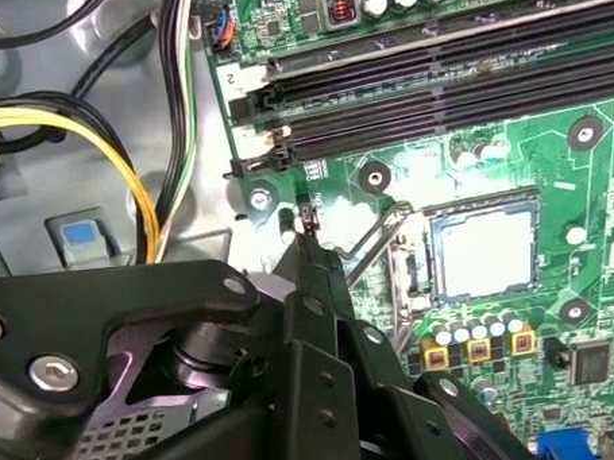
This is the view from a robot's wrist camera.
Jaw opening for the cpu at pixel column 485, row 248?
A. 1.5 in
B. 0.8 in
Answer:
A
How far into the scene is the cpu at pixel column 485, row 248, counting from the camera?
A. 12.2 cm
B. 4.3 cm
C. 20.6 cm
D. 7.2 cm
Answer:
C
